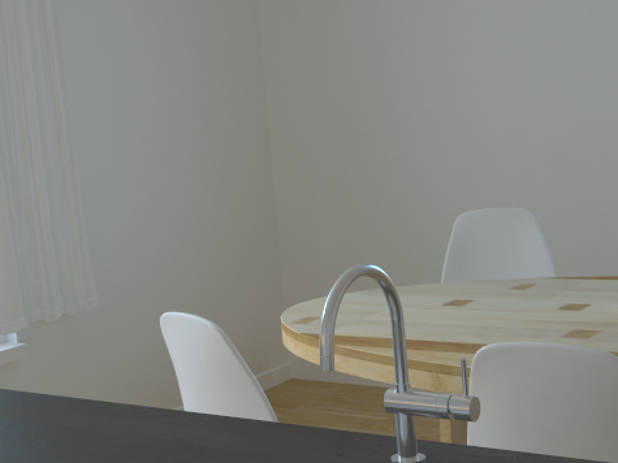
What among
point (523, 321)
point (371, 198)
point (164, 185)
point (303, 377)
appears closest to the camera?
point (523, 321)

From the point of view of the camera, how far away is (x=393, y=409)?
3.95 feet

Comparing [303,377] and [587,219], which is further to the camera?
[303,377]

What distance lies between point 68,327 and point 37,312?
28cm

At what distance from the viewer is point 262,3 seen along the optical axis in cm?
536

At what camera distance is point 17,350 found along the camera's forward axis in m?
4.04

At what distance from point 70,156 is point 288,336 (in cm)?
149

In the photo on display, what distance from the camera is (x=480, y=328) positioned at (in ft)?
9.54

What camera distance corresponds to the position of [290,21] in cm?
529

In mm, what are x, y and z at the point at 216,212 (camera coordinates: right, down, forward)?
(-410, -84, 5096)

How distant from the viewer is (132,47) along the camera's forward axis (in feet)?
15.2

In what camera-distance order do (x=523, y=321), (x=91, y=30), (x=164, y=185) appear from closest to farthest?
1. (x=523, y=321)
2. (x=91, y=30)
3. (x=164, y=185)

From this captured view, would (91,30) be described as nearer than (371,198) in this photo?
Yes

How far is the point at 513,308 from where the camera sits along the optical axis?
3.13m

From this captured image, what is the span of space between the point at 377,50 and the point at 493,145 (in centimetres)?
67

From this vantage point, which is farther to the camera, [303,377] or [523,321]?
[303,377]

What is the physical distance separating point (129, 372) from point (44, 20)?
4.74 feet

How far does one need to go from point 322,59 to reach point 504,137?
0.93 metres

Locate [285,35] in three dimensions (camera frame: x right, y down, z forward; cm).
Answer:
(-11, -90, 531)

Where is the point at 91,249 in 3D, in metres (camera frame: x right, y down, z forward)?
(-0.84, 0.07, 4.42)

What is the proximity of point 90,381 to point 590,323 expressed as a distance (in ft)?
7.19

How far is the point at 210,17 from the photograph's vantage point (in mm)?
5061

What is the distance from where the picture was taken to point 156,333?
4.75 metres
